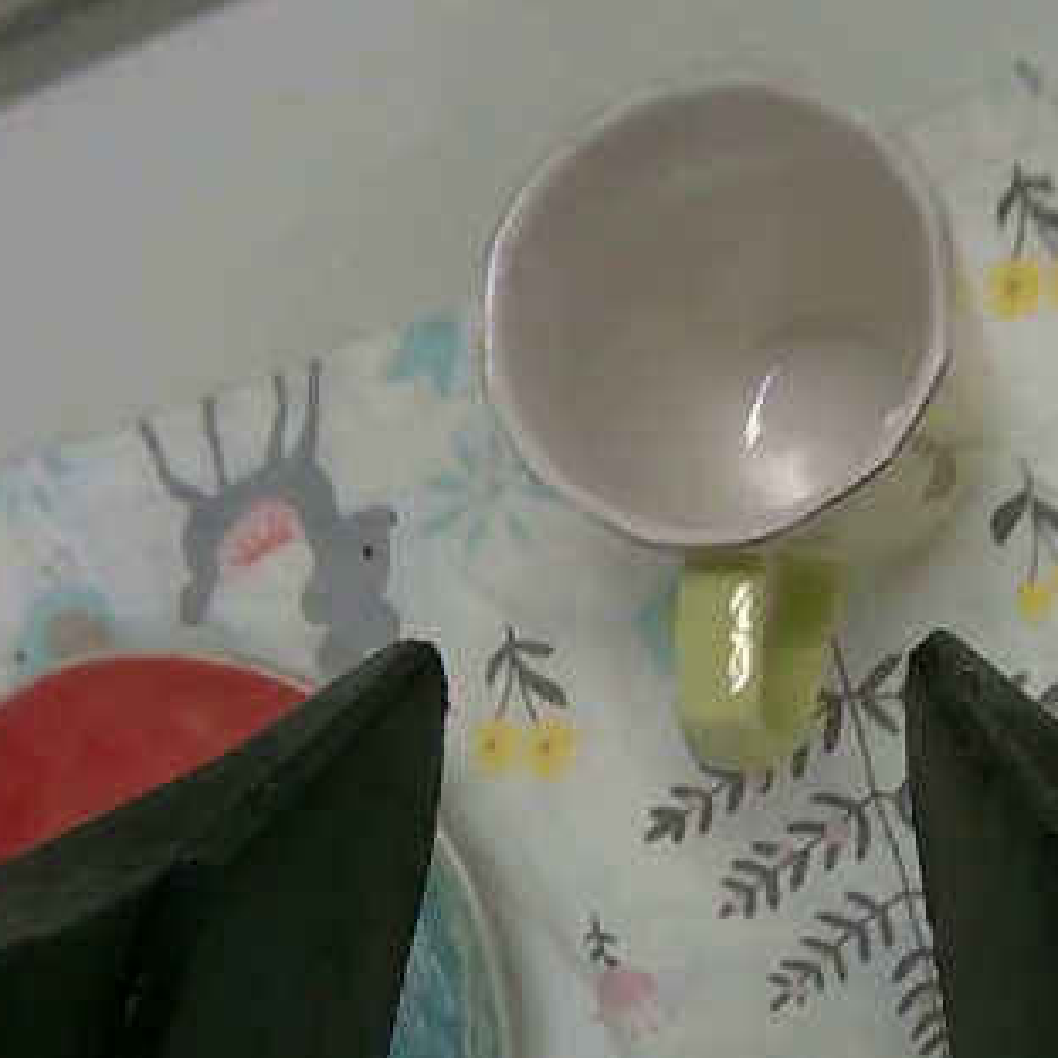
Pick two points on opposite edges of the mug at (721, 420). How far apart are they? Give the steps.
Real size ≈ 7.2 cm
Edge pixels: (576, 507), (959, 281)
Size in pixels = sqrt((959 - 576)^2 + (507 - 281)^2) = 445 px
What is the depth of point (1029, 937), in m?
0.091
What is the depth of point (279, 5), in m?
0.407
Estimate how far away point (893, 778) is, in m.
0.307
